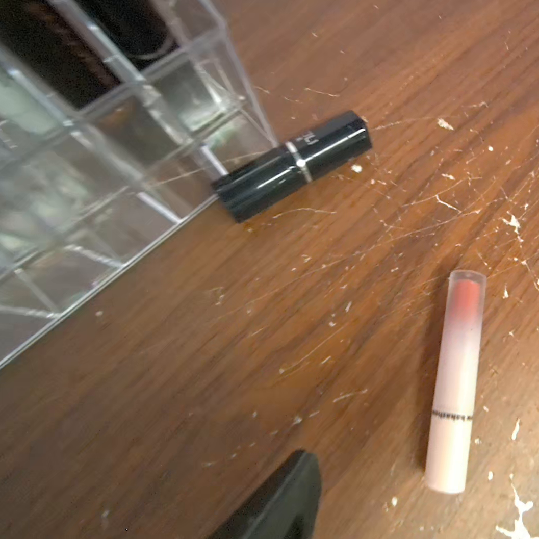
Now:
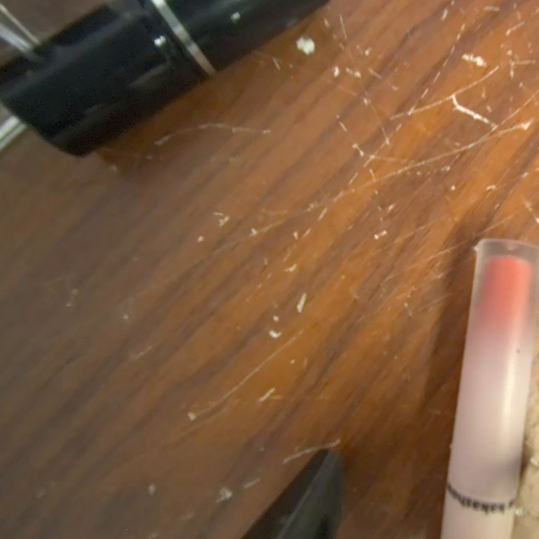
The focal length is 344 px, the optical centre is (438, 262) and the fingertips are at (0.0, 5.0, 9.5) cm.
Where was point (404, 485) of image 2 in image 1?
[406, 420]
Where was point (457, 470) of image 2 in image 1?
[437, 399]
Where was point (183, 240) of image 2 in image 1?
[284, 270]
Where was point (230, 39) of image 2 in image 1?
[323, 167]
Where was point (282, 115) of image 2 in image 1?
[342, 204]
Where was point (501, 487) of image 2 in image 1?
[462, 406]
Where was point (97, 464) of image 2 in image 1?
[224, 397]
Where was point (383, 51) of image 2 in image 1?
[398, 171]
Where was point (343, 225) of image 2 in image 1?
[374, 263]
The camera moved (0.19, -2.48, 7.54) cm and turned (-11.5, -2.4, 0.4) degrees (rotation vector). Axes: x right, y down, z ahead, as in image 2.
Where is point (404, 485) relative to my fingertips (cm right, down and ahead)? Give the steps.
In image 1: (406, 420)
Lens distortion: small
Without the rotation = (406, 420) rotated by (11.5, 2.4, -0.4) degrees = (423, 342)
Parallax in y = 342 - 485 = -143 px
Pixels from centre = 342 - 262 = 80 px
Depth = (focal length × move down - pixels from centre × move ahead) / parallax = (344 × (-2.48) - 80 × 7.54) / (-143) = (-853.12 - 603.2) / (-143) = -1456.32 / (-143) = 10.2 cm
Right of the camera ≈ -1.0 cm
Down from the camera ≈ 6.2 cm
Offset = (right, down, depth) - fingertips = (-1.0, 6.2, 10.2) - (0.0, 5.0, 9.5) = (-1.0, 1.2, 0.7) cm
If I closed now, would that point be between the fingertips? maybe
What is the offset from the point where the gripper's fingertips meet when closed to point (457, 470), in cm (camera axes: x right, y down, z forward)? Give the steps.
In image 1: (437, 399)
Lens distortion: small
Without the rotation = (437, 399) rotated by (11.5, 2.4, -0.4) degrees = (452, 324)
Parallax in y = 324 - 470 = -146 px
Pixels from centre = 324 - 262 = 62 px
Depth = (focal length × move down - pixels from centre × move ahead) / parallax = (344 × (-2.48) - 62 × 7.54) / (-146) = (-853.12 - 467.48) / (-146) = -1320.6 / (-146) = 9.0 cm
Right of the camera ≈ 0.5 cm
Down from the camera ≈ 5.1 cm
Offset = (right, down, depth) - fingertips = (0.5, 5.1, 9.0) - (0.0, 5.0, 9.5) = (0.5, 0.1, -0.5) cm
If I closed now, would that point be between the fingertips? yes
